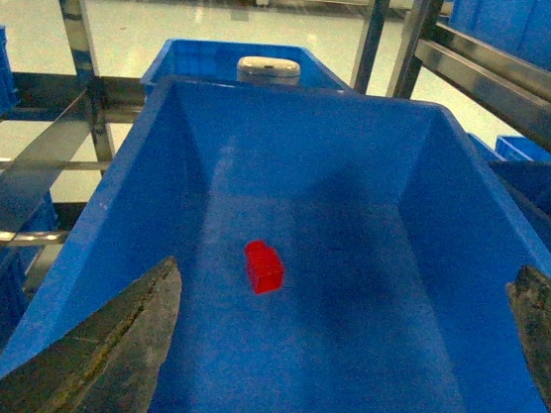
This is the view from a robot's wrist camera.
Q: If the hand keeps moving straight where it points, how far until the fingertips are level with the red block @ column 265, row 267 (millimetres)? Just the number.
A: 261
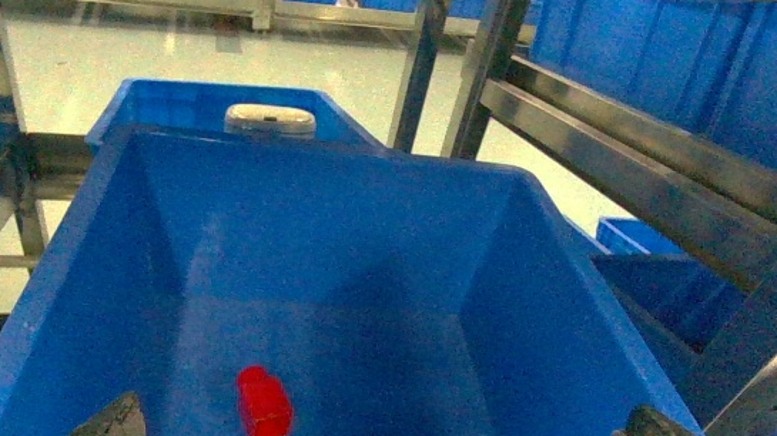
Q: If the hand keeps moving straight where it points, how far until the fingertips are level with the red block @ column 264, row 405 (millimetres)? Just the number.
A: 263
